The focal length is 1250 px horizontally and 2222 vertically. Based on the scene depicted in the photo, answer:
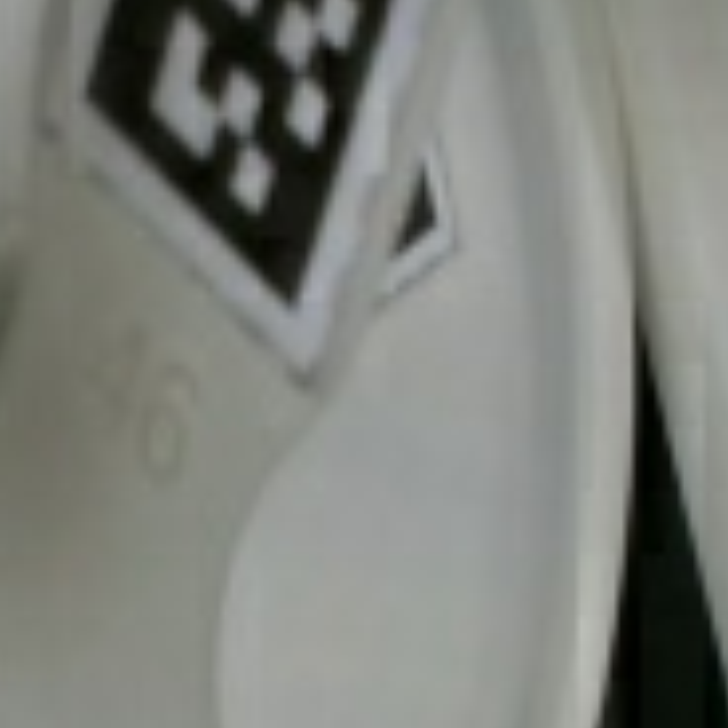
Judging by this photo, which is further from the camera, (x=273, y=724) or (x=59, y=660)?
(x=273, y=724)

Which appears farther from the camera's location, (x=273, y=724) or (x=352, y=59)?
(x=273, y=724)

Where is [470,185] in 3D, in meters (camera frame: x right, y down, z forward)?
(0.018, -0.017, 0.220)

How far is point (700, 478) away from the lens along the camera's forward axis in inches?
8.86

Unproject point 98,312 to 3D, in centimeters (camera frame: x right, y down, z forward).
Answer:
(-2.1, -0.2, 9.8)

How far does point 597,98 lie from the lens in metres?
0.211

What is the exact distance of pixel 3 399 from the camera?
0.097 metres

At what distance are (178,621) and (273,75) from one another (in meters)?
0.026

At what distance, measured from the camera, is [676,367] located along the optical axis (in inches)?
8.74

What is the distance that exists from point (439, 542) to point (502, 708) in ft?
0.070

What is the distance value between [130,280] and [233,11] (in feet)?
0.047

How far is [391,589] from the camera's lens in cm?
22.4

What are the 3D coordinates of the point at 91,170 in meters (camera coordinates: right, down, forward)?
(-0.021, -0.009, 0.097)

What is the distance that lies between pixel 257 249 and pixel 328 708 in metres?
0.129

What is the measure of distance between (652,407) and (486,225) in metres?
0.037

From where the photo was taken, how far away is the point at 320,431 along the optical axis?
21.8cm

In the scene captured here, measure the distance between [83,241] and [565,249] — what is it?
132 mm

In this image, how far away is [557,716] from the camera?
222 mm

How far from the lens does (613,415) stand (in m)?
0.217

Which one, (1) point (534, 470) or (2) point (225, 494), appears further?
(1) point (534, 470)

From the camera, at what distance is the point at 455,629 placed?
8.94 inches
